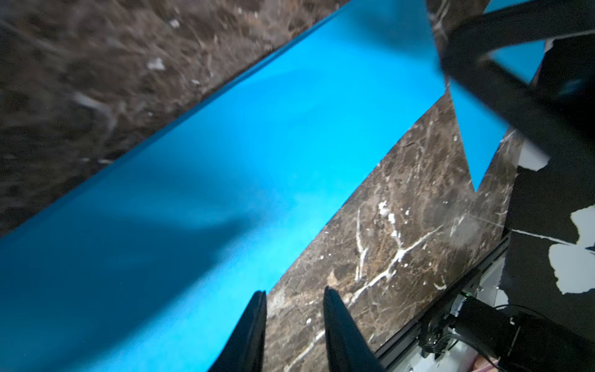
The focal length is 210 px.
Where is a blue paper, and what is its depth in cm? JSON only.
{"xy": [189, 226], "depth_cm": 10.8}
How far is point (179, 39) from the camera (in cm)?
9.3
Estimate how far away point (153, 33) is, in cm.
8.8
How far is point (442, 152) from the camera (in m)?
0.249
